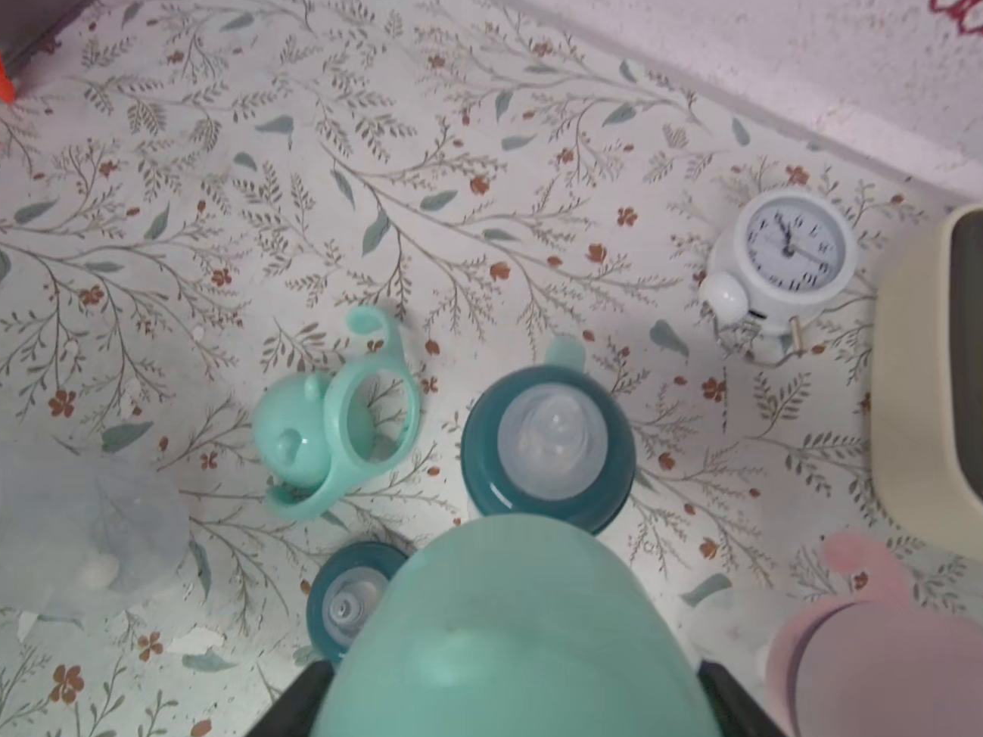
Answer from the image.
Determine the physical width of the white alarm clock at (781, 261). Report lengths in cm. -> Looks like 10.6 cm.
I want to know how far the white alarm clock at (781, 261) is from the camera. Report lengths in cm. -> Approximately 34.6 cm.
